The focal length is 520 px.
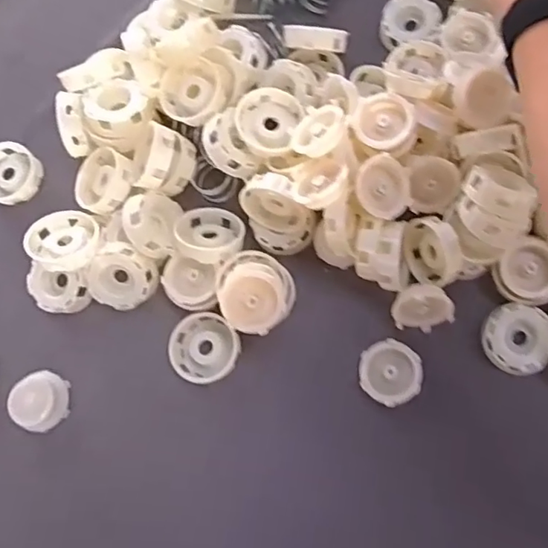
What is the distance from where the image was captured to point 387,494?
51.1cm

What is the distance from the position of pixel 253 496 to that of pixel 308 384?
0.429ft

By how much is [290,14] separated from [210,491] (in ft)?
1.665

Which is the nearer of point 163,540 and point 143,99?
point 143,99

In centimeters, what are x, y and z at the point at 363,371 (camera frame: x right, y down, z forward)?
(8.1, 8.6, 45.1)

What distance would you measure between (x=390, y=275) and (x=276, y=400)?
0.731 ft

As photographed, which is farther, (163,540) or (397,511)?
(163,540)

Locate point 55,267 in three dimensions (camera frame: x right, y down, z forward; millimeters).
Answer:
(-193, -7, 510)

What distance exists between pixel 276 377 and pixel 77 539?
0.802 ft

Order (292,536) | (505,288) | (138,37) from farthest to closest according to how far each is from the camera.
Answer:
(292,536) > (138,37) > (505,288)

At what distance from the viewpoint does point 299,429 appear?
0.567 metres

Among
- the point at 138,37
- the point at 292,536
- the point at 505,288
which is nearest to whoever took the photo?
the point at 505,288

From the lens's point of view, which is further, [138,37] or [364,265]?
[138,37]

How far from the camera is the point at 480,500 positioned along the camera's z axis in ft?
1.442

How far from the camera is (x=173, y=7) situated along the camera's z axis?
0.540 m

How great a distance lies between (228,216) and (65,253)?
14.9 centimetres

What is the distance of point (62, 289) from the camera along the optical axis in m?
0.529

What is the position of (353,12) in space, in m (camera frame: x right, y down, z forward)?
(0.083, -0.268, 0.521)

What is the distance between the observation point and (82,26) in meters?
0.621

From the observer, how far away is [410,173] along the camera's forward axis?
1.431 ft

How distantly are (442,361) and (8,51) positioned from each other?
56.5cm

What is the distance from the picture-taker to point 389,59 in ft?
1.544

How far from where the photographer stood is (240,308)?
0.453 m
